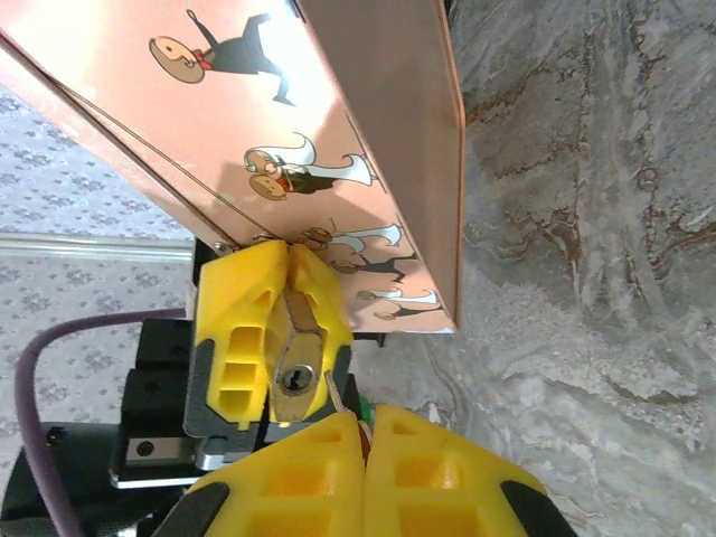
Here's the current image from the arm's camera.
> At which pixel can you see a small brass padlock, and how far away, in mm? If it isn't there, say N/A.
(293,364), 115 mm
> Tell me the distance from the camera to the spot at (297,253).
Its depth is about 144 mm.
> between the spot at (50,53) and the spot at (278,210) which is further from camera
I think the spot at (278,210).
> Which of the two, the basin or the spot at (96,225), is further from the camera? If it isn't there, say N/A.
N/A
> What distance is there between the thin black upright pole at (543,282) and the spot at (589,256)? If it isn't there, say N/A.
N/A
